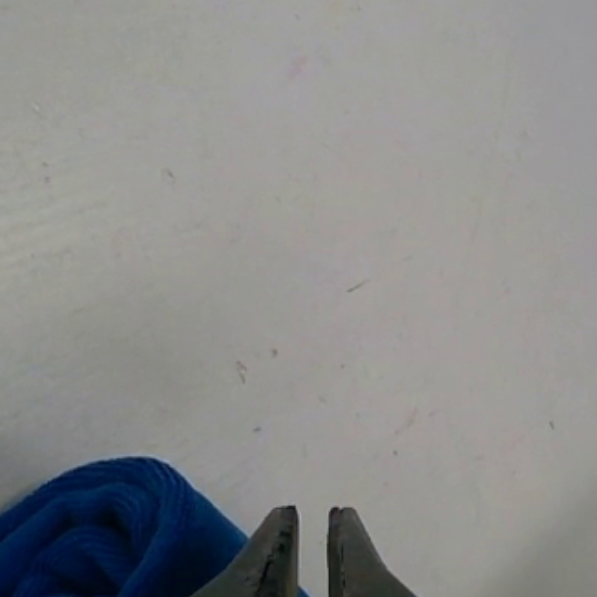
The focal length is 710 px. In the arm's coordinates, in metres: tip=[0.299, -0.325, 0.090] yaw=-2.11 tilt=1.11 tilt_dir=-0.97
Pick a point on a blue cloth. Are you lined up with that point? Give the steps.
Blue cloth: pixel (73, 570)
Where the gripper would land, going straight down: (144, 502)
Error right in the image: about -0.031 m
Error up in the image: about -0.014 m
Image right, in the arm's axes = (cos(yaw), sin(yaw)) = (cos(-2.11), sin(-2.11)) = (-0.513, -0.858)
Image up, in the arm's axes = (-sin(yaw), cos(yaw)) = (0.858, -0.513)
Move = error right * image right + error up * image up = -0.031 * (-0.513, -0.858) + (-0.014) * (0.858, -0.513) = (0.004, 0.034) m
New position = tip + move = (0.299, -0.325) + (0.004, 0.034) = (0.303, -0.291) m
Length of the move = sqrt(0.004^2 + 0.034^2) = 0.034 m
Lined up (within 0.02 m)? 0.034 >= 0.02, so no
